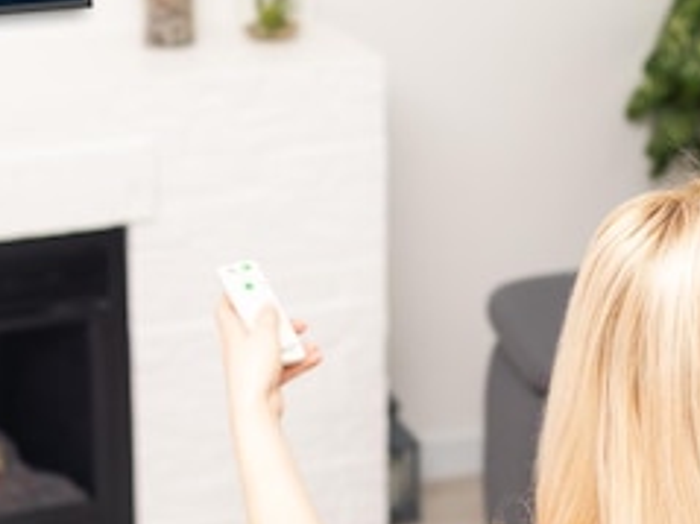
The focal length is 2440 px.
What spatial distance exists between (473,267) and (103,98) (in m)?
0.93

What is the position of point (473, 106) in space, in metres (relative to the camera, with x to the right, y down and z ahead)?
(0.21, -0.27, 4.26)

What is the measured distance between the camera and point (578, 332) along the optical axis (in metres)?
1.75

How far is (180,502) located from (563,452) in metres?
2.20

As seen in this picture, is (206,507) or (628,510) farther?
(206,507)

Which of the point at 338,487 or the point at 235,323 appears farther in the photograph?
the point at 338,487

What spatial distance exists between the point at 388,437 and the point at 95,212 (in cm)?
73

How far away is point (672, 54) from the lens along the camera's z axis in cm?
406

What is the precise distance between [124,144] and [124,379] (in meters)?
0.38

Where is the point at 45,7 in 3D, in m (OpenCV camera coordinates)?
(-0.48, -0.40, 3.83)

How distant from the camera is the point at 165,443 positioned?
3882mm

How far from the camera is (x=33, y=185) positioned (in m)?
3.65

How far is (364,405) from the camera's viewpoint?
3.98m

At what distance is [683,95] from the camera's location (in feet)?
13.8

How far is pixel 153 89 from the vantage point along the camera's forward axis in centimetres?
371

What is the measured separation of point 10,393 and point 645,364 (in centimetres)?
239

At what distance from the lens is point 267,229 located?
12.6ft

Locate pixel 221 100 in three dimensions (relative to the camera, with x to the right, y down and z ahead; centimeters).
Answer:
(-20, -25, 375)

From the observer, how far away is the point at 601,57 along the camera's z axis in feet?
14.1

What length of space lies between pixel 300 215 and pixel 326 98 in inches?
7.5
